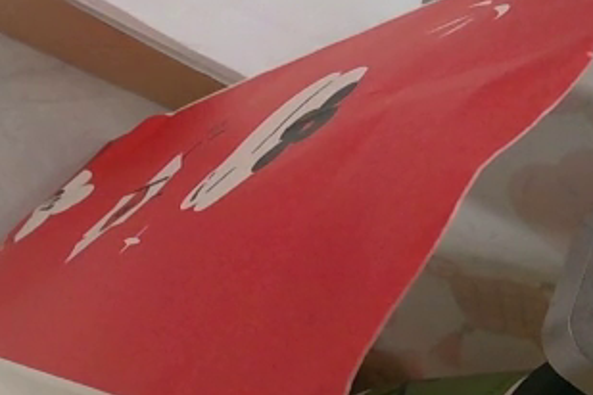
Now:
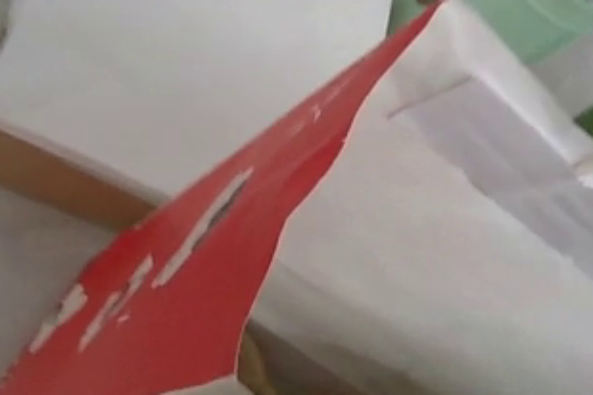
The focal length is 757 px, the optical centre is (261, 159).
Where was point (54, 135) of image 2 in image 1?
out of view
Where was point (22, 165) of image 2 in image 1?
out of view
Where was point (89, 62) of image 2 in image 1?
out of view
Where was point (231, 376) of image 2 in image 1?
moved
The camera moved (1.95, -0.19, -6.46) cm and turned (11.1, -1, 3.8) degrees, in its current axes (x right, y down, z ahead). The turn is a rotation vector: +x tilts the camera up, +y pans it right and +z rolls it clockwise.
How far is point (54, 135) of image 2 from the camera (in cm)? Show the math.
Same point in image 1: out of view, so can't triangulate
Depth by eye ≈ 33.6 cm
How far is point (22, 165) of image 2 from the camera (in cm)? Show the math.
Same point in image 1: out of view, so can't triangulate
Depth by eye ≈ 35.2 cm
